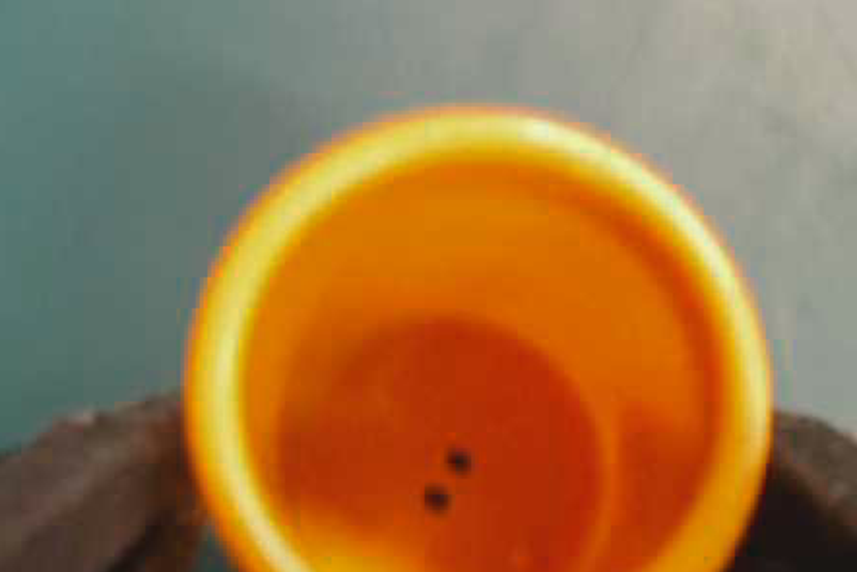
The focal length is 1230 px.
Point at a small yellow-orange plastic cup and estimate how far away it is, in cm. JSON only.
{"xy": [477, 371], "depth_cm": 18.0}
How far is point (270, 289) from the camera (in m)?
0.125
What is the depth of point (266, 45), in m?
0.199
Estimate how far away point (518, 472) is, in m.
0.176
